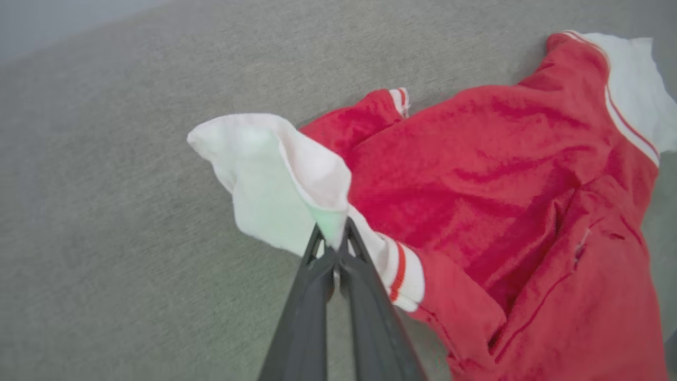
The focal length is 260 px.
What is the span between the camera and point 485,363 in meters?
0.135

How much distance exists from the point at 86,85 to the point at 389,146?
0.716ft

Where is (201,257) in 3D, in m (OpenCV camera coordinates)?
(-0.086, 0.048, 0.163)

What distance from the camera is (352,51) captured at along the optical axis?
0.666 ft

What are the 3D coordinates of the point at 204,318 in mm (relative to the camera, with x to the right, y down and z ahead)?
(-82, 85, 159)

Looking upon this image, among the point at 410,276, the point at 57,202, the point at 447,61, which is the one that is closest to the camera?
the point at 410,276

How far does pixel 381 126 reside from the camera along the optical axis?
17.4 cm

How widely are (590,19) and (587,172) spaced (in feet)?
0.614

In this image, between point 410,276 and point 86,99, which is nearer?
point 410,276

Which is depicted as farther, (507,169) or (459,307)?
(507,169)

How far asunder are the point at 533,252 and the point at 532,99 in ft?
0.351

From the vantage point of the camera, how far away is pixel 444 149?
0.170 metres

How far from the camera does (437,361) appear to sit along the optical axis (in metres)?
0.172

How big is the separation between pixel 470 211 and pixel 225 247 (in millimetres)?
164

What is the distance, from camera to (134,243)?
6.32 inches

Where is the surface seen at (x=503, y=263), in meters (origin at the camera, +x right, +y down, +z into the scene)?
(0.107, 0.052, 0.163)

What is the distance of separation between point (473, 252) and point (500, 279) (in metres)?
0.023

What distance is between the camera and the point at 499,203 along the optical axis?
176 millimetres

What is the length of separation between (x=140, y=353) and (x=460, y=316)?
18.9cm

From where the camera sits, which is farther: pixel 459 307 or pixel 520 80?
pixel 520 80

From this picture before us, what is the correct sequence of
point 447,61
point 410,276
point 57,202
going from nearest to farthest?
1. point 410,276
2. point 57,202
3. point 447,61

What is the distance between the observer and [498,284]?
0.163 meters

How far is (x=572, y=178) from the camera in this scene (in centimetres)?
18.8
